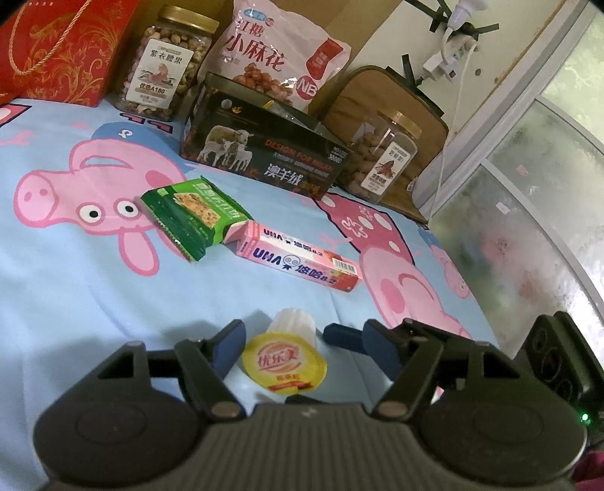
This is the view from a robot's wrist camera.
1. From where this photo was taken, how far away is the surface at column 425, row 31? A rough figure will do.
16 inches
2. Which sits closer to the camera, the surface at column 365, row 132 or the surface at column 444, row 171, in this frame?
the surface at column 365, row 132
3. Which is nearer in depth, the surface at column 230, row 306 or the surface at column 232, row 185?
the surface at column 230, row 306
